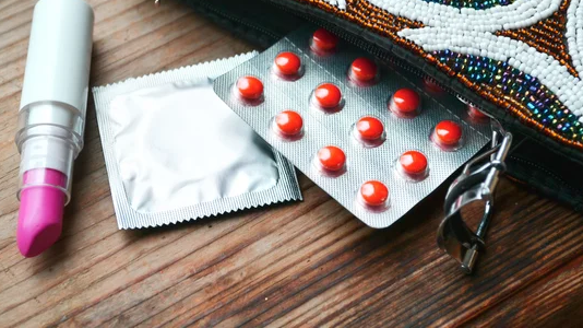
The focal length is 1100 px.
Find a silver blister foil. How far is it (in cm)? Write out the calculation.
Location: (345, 120)
Opposite edges: (223, 74), (454, 171)
Apparent size = sqrt((454 - 223)**2 + (171 - 74)**2) = 251 px
True size ~ 7.6 cm
Depth = focal length * true size / apparent size = 1100 * 7.6 / 251 = 33.3 cm
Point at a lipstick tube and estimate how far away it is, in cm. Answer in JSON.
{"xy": [52, 116], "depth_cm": 32.8}
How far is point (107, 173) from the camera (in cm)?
33.4
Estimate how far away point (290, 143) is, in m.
0.33
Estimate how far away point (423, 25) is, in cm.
32.3
